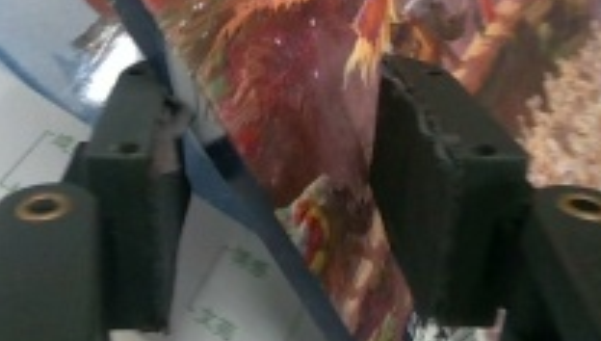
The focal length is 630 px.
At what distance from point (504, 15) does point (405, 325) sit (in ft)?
0.233

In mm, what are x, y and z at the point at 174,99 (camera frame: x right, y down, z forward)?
(-19, -11, 92)

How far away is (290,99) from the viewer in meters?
0.106

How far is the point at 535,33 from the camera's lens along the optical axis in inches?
6.08

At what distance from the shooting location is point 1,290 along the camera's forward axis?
0.059 m

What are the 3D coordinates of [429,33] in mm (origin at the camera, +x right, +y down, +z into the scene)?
(24, -26, 121)

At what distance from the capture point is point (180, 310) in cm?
12.4

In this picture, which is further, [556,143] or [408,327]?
[556,143]

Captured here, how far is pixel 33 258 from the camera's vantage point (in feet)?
0.208

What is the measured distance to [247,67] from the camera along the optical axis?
3.94 inches

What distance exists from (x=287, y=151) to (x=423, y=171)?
0.094 feet

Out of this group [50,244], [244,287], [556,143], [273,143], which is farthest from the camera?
[556,143]

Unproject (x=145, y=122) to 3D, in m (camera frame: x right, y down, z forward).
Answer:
(-0.021, -0.006, 0.082)

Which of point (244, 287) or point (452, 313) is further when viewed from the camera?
point (244, 287)

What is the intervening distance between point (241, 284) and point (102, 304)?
0.231 ft

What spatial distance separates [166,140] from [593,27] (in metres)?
0.134

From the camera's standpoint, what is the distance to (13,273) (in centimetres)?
6.1

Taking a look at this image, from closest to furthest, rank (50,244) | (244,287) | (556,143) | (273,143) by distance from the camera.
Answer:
1. (50,244)
2. (273,143)
3. (244,287)
4. (556,143)

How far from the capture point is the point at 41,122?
130mm

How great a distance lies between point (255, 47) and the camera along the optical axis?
0.334 feet

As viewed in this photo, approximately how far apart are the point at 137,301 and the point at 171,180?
0.054 feet
